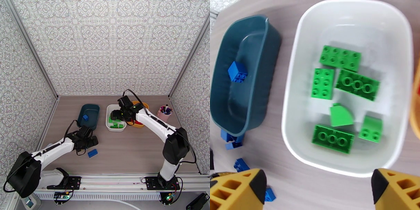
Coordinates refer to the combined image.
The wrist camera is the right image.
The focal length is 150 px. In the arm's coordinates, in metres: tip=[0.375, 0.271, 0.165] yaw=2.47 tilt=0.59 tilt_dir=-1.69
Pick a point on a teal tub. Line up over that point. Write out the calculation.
Teal tub: pixel (270, 69)
Going straight down, the gripper lands at: (352, 140)
Offset right in the image ≈ -0.147 m
Offset up in the image ≈ 0.124 m
Image right, in the arm's axes = (cos(yaw), sin(yaw)) = (cos(2.47), sin(2.47)) = (-0.783, 0.622)
Image up, in the arm's axes = (-sin(yaw), cos(yaw)) = (-0.622, -0.783)
Move = offset right × image right + offset up × image up = -0.147 × (-0.783, 0.622) + 0.124 × (-0.622, -0.783) = (0.038, -0.189) m
New position = tip + move = (0.375, 0.271) + (0.038, -0.189) = (0.413, 0.082) m
Distance to move = √(0.038² + (-0.189)²) = 0.193 m
Already lined up (within 0.02 m)? 0.193 ≥ 0.02, so no
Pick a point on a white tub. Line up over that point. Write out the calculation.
White tub: pixel (294, 113)
Going straight down, the gripper lands at: (352, 140)
Offset right in the image ≈ -0.083 m
Offset up in the image ≈ 0.041 m
Image right, in the arm's axes = (cos(yaw), sin(yaw)) = (cos(2.47), sin(2.47)) = (-0.783, 0.622)
Image up, in the arm's axes = (-sin(yaw), cos(yaw)) = (-0.622, -0.783)
Move = offset right × image right + offset up × image up = -0.083 × (-0.783, 0.622) + 0.041 × (-0.622, -0.783) = (0.039, -0.084) m
New position = tip + move = (0.375, 0.271) + (0.039, -0.084) = (0.414, 0.187) m
Distance to move = √(0.039² + (-0.084)²) = 0.093 m
Already lined up (within 0.02 m)? 0.093 ≥ 0.02, so no
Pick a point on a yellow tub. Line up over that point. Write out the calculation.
Yellow tub: pixel (419, 113)
Going straight down, the gripper lands at: (352, 140)
Offset right in the image ≈ 0.112 m
Offset up in the image ≈ 0.038 m
Image right, in the arm's axes = (cos(yaw), sin(yaw)) = (cos(2.47), sin(2.47)) = (-0.783, 0.622)
Image up, in the arm's axes = (-sin(yaw), cos(yaw)) = (-0.622, -0.783)
Move = offset right × image right + offset up × image up = 0.112 × (-0.783, 0.622) + 0.038 × (-0.622, -0.783) = (-0.111, 0.040) m
New position = tip + move = (0.375, 0.271) + (-0.111, 0.040) = (0.264, 0.311) m
Distance to move = √((-0.111)² + 0.040²) = 0.118 m
Already lined up (within 0.02 m)? 0.118 ≥ 0.02, so no
